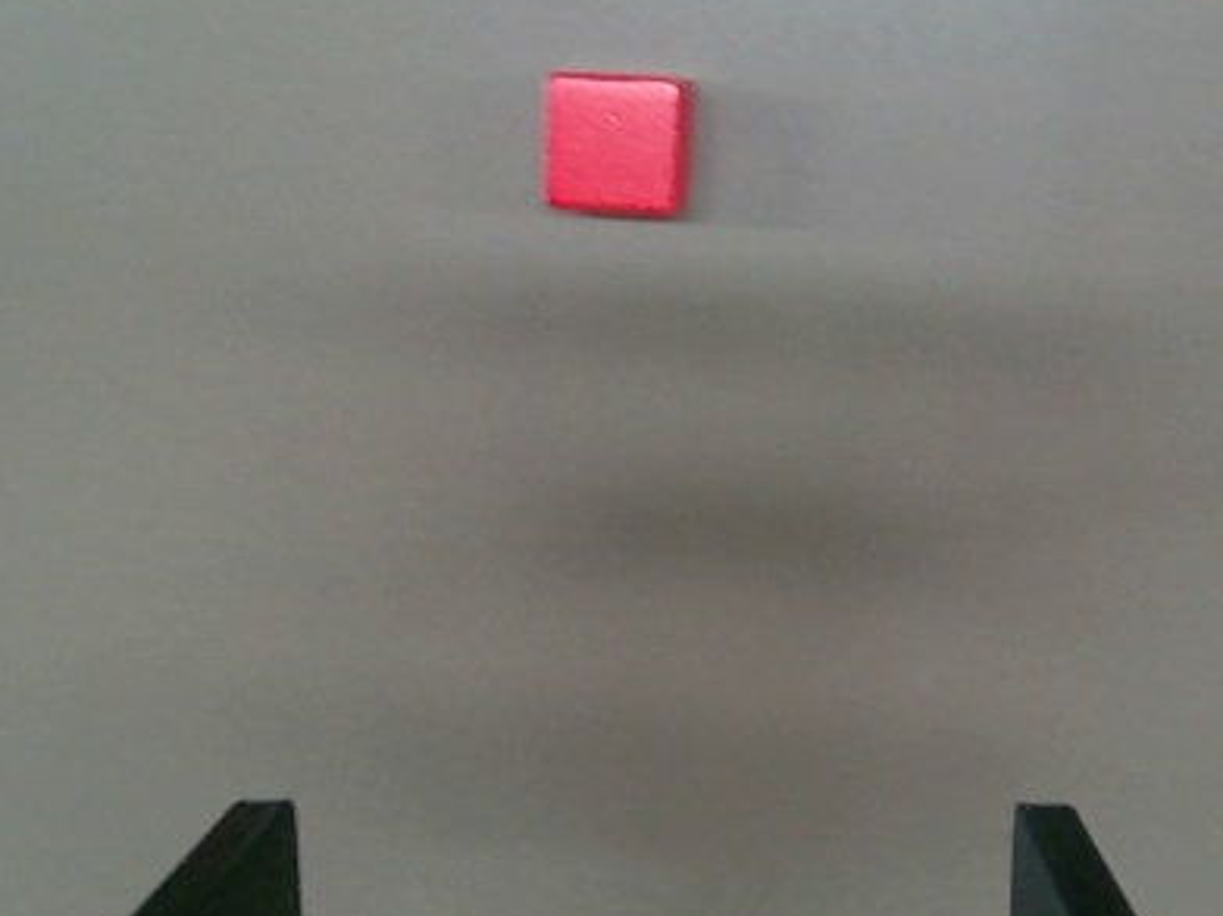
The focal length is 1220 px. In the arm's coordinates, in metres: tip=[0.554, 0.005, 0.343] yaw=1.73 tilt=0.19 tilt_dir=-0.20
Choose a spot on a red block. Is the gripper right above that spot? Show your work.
Red block: pixel (617, 126)
Going straight down, the gripper lands at: (768, 299)
Error right in the picture ~ -0.051 m
Error up in the picture ~ 0.074 m
Picture right, in the arm's axes = (cos(yaw), sin(yaw)) = (cos(1.73), sin(1.73)) = (-0.159, 0.987)
Picture up, in the arm's axes = (-sin(yaw), cos(yaw)) = (-0.987, -0.159)
Move = error right * picture right + error up * picture up = -0.051 * (-0.159, 0.987) + 0.074 * (-0.987, -0.159) = (-0.065, -0.062) m
Target = tip + move = (0.554, 0.005) + (-0.065, -0.062) = (0.489, -0.057) m
Length of the move = sqrt((-0.065)**2 + (-0.062)**2) = 0.090 m
Lined up (within 0.02 m)? 0.090 >= 0.02, so no
